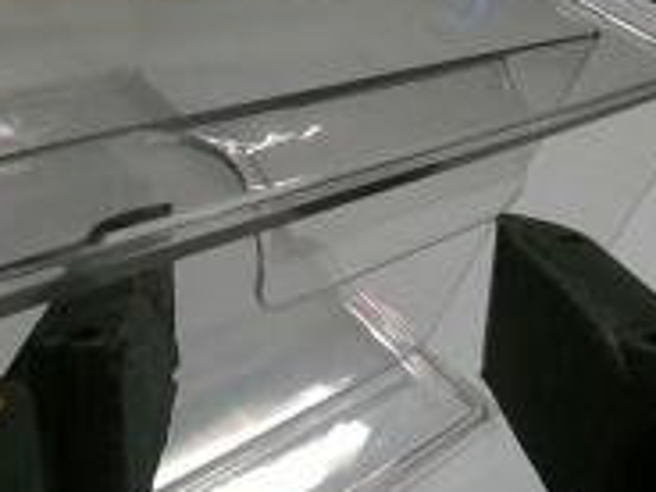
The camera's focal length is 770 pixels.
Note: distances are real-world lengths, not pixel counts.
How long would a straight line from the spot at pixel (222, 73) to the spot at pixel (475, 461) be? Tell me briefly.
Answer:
They're about 15 centimetres apart.
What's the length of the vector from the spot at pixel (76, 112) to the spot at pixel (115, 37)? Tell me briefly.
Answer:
4 centimetres or so.
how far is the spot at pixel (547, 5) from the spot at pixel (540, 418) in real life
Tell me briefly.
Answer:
11 centimetres or so.
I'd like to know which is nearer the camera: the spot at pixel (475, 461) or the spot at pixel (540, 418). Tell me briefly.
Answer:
Pretty sure it's the spot at pixel (540, 418).
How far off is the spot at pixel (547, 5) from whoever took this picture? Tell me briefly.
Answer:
It's 17 centimetres away.
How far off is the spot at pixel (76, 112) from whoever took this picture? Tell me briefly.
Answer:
27 centimetres or so.
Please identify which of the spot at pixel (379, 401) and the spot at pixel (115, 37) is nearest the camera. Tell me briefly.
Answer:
Looks like the spot at pixel (379, 401).
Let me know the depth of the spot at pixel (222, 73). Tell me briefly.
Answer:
26 centimetres, roughly.
